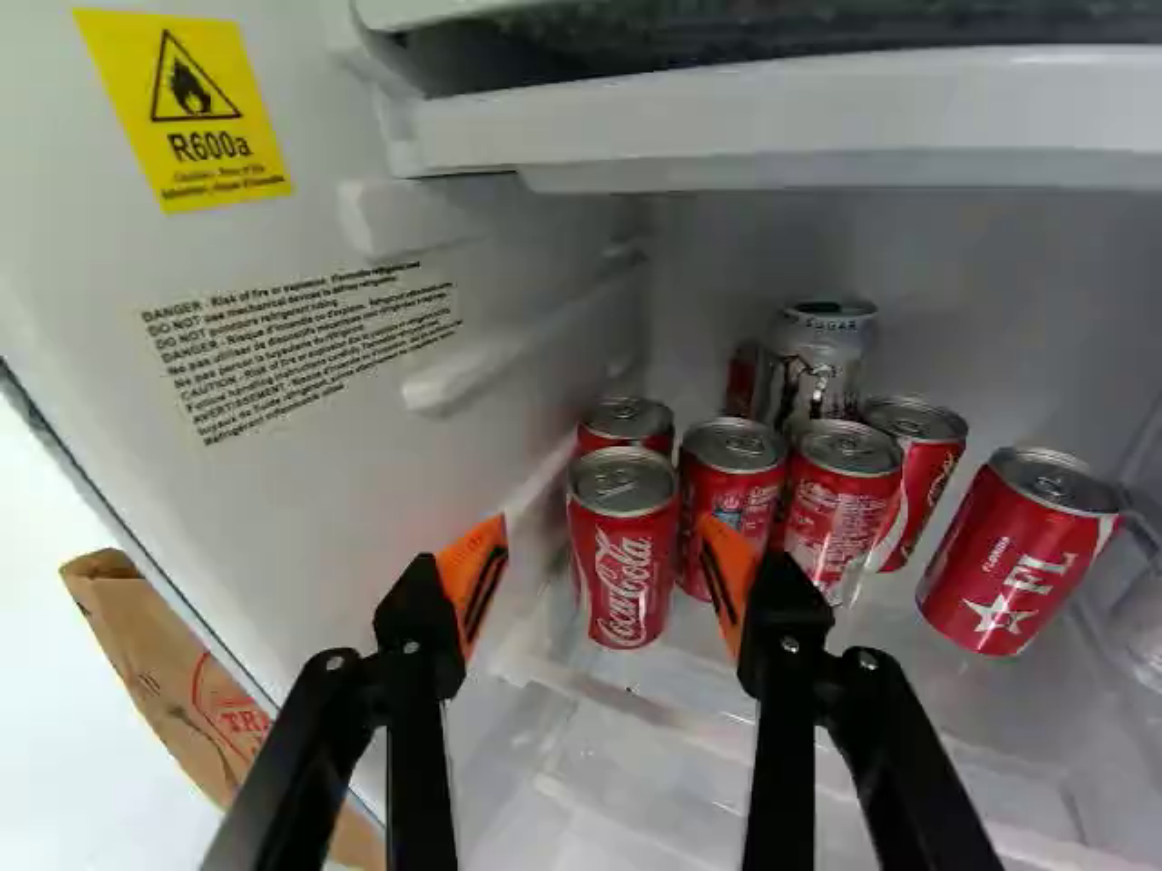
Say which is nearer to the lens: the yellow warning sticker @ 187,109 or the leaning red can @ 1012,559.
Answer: the yellow warning sticker
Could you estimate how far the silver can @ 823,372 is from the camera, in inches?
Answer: ~10.0 in
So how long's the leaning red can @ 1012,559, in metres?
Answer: ~0.111 m
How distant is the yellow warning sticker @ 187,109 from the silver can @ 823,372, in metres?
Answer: ~0.275 m
